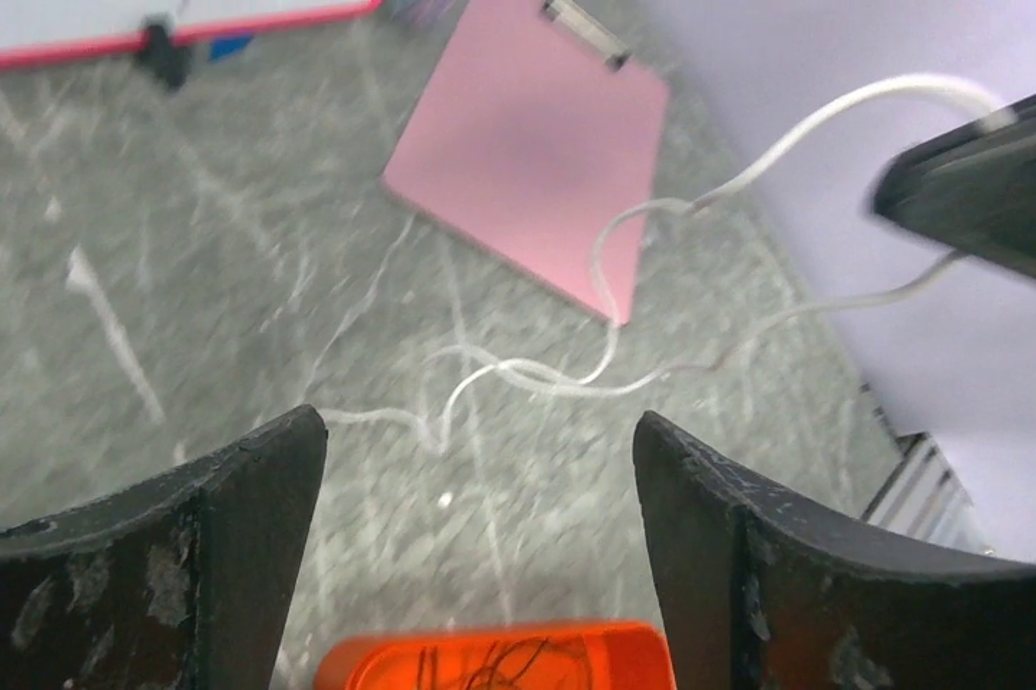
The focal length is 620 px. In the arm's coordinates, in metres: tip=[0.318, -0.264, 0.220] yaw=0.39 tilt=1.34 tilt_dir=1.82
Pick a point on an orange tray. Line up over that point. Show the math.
Orange tray: at (582, 654)
Spot straight below the gripper: (284, 525)
Error right in the picture: about 0.183 m
Error up in the picture: about -0.063 m
Picture right, in the arm's axes = (cos(yaw), sin(yaw)) = (cos(0.39), sin(0.39)) = (0.925, 0.380)
Picture up, in the arm's axes = (-sin(yaw), cos(yaw)) = (-0.380, 0.925)
Move = error right * picture right + error up * picture up = 0.183 * (0.925, 0.380) + (-0.063) * (-0.380, 0.925) = (0.193, 0.011) m
New position = tip + move = (0.318, -0.264) + (0.193, 0.011) = (0.511, -0.253) m
Distance to move = sqrt(0.193^2 + 0.011^2) = 0.193 m
Lined up before the move (within 0.02 m)? 0.193 >= 0.02, so no
